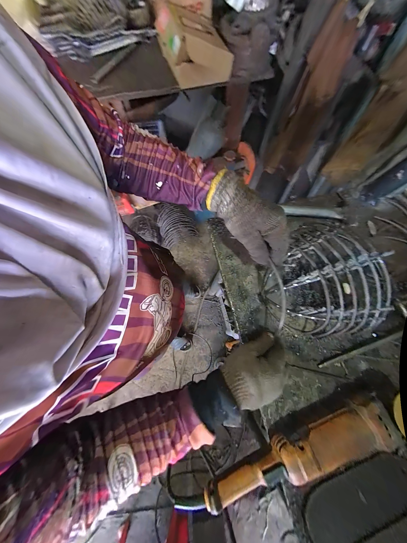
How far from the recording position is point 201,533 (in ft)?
3.412

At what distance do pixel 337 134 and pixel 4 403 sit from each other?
1562 millimetres

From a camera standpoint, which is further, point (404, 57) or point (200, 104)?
point (200, 104)

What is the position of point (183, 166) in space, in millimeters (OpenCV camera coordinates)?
(-30, -158, 274)

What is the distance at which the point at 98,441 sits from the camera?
228 millimetres

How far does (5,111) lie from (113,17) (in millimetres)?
1257

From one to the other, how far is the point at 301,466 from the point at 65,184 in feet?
1.493

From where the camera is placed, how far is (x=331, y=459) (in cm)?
27.6

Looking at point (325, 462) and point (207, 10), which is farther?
point (207, 10)

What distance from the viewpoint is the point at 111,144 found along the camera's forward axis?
246 mm

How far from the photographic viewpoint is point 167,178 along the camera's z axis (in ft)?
0.928

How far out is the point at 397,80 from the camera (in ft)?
2.100

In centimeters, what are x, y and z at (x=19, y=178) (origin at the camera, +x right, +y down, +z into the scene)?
(-12.1, -6.1, 12.0)

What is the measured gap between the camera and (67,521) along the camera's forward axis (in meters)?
0.179

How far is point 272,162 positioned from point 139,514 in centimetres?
206.4

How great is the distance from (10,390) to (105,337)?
123mm

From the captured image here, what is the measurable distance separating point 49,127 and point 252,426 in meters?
1.370

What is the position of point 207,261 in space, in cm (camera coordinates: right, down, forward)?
(3.2, -7.1, 134.7)

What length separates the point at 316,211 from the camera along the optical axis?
16.97 inches

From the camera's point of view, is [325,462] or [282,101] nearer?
[325,462]

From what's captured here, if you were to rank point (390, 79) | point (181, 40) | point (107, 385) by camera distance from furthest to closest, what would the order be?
point (390, 79)
point (181, 40)
point (107, 385)

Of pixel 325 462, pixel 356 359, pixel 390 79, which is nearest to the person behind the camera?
pixel 325 462

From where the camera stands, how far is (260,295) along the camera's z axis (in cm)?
39.8
